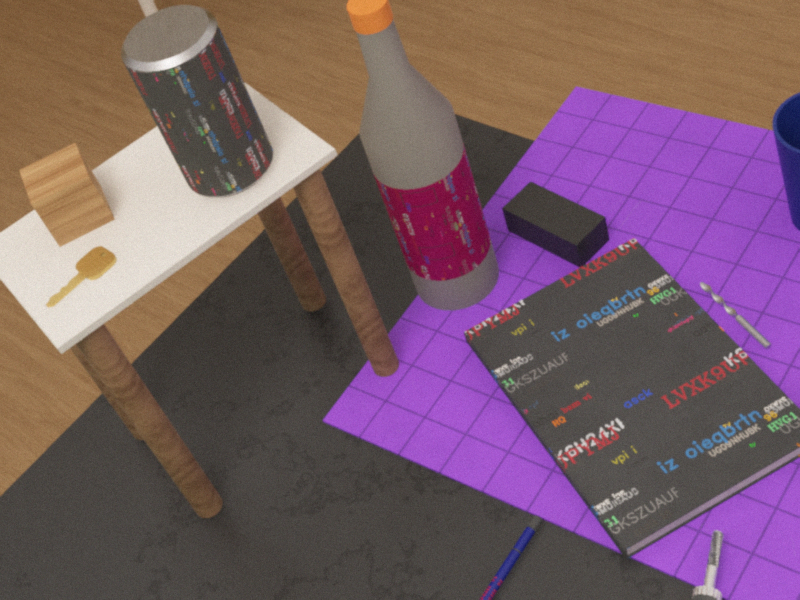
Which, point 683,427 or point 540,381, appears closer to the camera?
point 683,427

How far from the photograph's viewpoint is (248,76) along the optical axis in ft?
8.436

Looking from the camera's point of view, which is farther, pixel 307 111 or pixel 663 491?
pixel 307 111

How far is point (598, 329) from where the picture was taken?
1005mm

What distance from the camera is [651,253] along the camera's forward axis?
1062mm

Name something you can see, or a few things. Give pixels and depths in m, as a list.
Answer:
- block (556, 224): 1.071 m

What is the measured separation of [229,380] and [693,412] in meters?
0.406

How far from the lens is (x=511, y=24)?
246.2 centimetres

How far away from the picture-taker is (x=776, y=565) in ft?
2.792

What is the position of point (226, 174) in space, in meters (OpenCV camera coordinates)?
(-0.119, -0.086, 0.848)

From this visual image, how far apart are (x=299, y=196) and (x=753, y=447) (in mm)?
377

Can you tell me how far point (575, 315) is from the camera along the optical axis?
3.347 feet

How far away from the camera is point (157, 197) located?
0.887 m

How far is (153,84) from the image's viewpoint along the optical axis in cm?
79.0

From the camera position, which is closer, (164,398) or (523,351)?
(523,351)

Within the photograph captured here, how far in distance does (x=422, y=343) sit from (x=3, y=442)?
1236 millimetres

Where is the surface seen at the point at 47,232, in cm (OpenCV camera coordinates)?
(-25.5, -4.9, 89.3)

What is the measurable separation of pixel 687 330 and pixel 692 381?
5.0 centimetres
